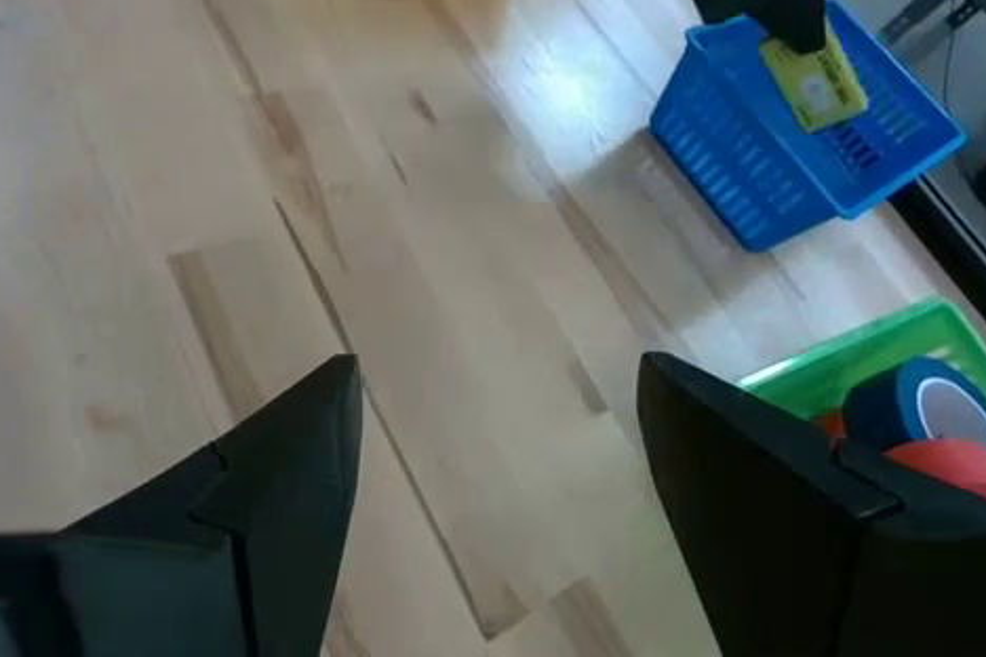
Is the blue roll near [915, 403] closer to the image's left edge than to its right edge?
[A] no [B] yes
A

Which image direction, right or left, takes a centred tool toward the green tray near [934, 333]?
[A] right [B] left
A

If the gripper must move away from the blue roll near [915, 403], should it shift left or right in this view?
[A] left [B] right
A

